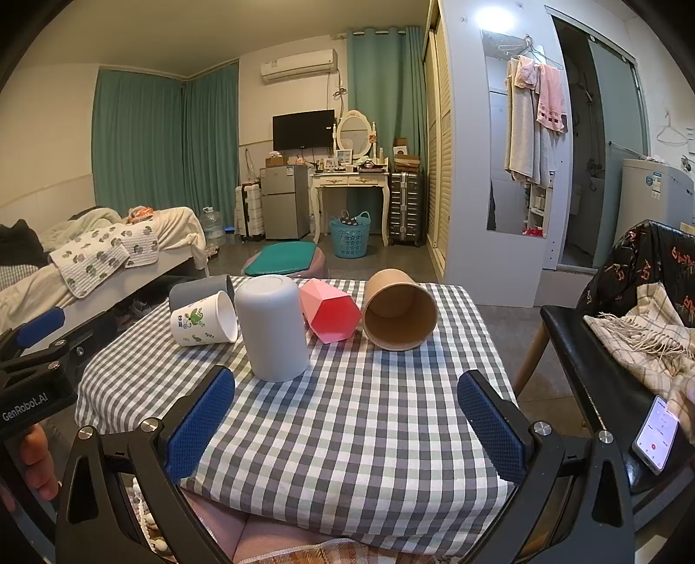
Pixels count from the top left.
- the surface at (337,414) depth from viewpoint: 22.8 cm
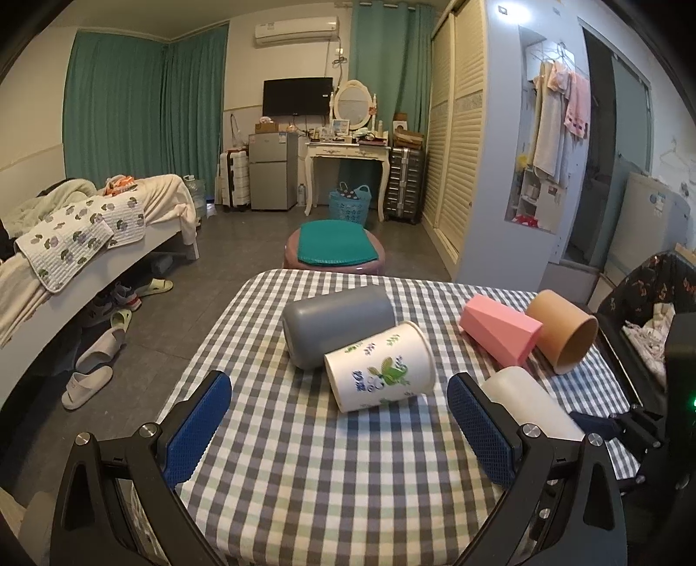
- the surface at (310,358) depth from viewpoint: 23.8 cm
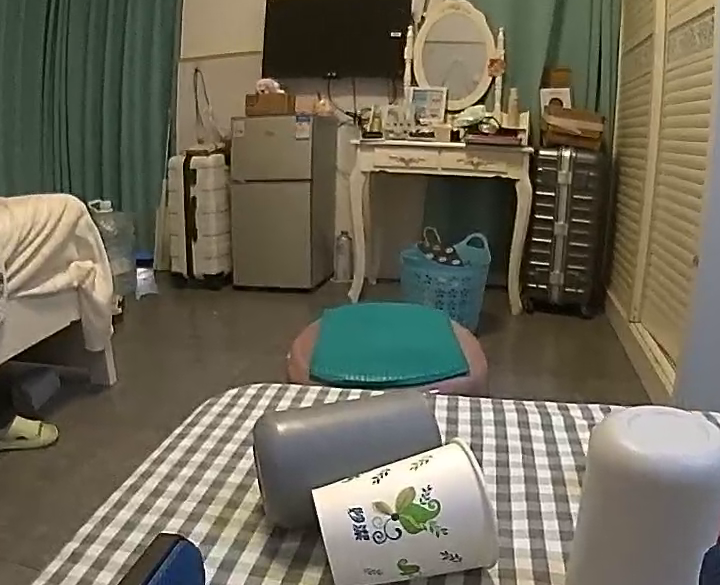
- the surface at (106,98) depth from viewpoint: 329.4 cm
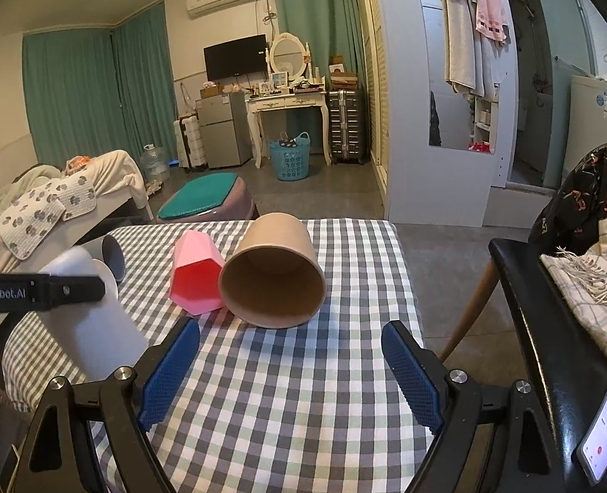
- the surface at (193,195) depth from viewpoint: 67.7 cm
